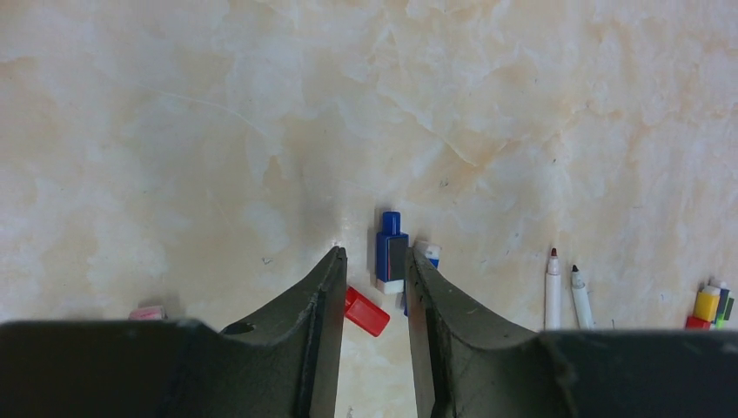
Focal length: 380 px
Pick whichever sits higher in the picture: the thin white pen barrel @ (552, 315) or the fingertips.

The fingertips are higher in the picture.

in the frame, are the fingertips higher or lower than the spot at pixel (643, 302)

In the frame, the fingertips appear higher than the spot at pixel (643, 302).

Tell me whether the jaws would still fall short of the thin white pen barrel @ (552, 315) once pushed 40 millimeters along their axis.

No

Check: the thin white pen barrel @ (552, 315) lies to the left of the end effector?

No

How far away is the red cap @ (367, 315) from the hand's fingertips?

The straight-line distance between the gripper tips and the red cap @ (367, 315) is 47 millimeters.

